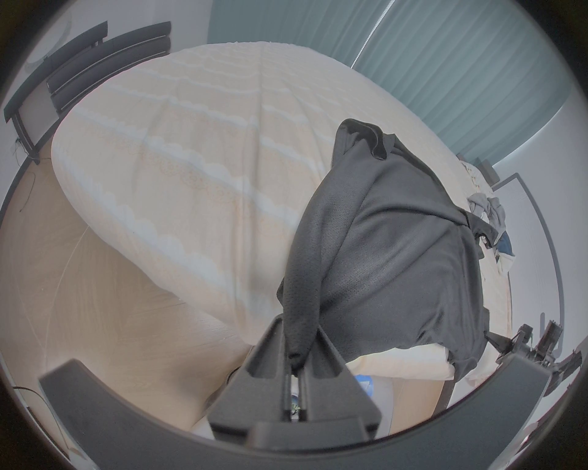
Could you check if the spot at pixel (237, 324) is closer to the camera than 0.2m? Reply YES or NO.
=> YES
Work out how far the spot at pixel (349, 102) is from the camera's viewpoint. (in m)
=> 0.300
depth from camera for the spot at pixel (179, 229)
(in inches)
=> 4.1
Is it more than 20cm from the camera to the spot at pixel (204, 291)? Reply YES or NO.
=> NO
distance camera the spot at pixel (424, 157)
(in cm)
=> 34.3
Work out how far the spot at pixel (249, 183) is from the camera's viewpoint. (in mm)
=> 132
